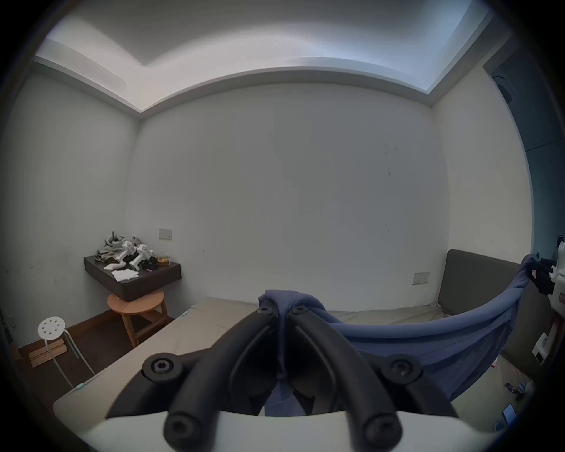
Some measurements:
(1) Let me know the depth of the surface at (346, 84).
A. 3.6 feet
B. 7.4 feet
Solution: A
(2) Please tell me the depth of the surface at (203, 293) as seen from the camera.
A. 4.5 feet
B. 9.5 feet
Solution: A
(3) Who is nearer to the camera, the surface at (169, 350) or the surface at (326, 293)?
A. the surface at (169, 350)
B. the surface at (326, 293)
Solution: A
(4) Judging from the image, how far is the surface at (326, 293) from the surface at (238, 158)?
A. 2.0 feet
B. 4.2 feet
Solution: B
